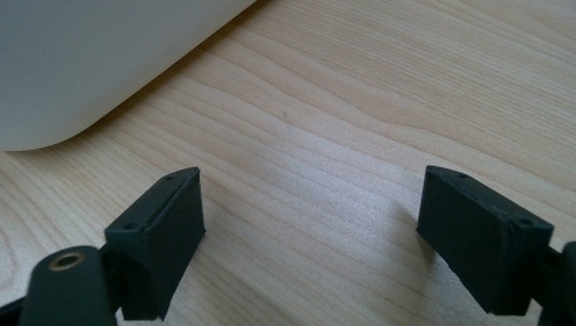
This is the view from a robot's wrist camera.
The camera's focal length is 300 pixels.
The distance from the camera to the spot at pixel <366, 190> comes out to 11 cm.
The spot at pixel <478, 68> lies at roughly 14 cm from the camera.
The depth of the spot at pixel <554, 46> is 15 cm.
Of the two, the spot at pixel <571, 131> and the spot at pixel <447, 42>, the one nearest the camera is the spot at pixel <571, 131>.
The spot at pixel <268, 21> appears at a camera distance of 16 cm.
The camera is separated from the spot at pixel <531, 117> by 13 cm.
